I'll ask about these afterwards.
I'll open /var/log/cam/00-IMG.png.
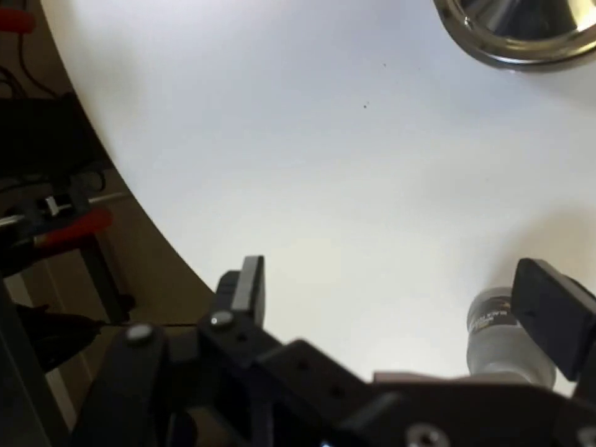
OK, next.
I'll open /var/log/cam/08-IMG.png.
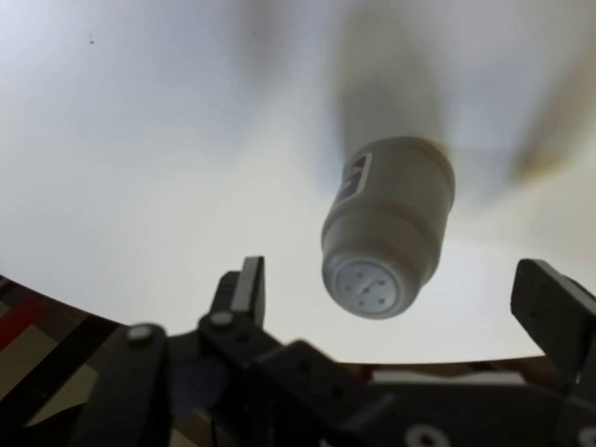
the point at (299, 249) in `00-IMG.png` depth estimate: 12.6 inches.
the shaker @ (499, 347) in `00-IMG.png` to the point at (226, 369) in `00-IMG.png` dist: 5.8 inches.
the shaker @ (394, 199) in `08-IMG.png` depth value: 5.8 inches.
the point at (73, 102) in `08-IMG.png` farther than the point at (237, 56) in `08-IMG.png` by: 1.5 inches.
